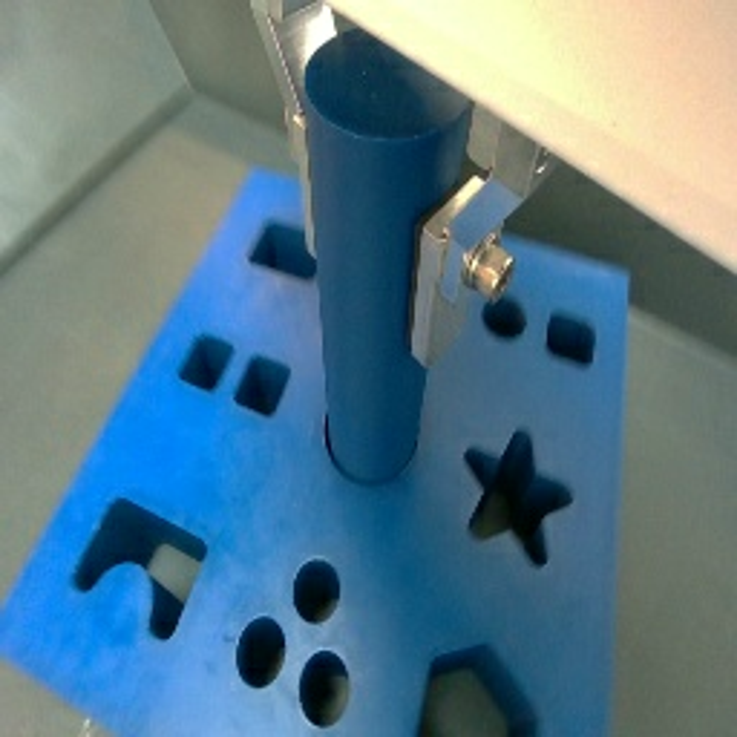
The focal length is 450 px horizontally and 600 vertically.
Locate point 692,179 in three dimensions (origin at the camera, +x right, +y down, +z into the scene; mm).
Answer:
(42, -18, 57)

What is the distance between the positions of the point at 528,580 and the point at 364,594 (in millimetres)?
64

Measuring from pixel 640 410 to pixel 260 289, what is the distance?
0.725ft

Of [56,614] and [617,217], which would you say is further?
[617,217]

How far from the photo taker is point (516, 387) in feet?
0.687

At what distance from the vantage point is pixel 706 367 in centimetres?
26.5

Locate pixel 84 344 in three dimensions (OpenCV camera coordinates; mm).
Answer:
(-183, -12, 297)

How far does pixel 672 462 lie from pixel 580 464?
0.296 feet

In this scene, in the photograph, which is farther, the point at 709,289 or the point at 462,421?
the point at 709,289

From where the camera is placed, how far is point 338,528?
186 millimetres

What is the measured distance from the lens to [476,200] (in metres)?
0.105

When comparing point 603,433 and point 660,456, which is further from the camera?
point 660,456

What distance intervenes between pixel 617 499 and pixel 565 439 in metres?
0.027

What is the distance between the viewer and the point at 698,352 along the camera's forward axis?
26.7 centimetres

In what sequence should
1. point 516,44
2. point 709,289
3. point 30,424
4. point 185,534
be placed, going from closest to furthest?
point 516,44 → point 185,534 → point 709,289 → point 30,424

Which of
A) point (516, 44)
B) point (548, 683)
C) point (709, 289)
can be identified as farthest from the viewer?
point (709, 289)

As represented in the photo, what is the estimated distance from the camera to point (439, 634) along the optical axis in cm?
16.7

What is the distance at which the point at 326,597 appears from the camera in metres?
0.204

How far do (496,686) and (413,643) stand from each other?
4.4cm

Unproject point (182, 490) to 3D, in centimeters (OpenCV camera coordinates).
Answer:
(-7.8, 4.0, 19.6)

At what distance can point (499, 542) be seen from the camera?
0.589 feet

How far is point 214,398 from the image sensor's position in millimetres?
216

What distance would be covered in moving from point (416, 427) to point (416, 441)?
0.012 meters
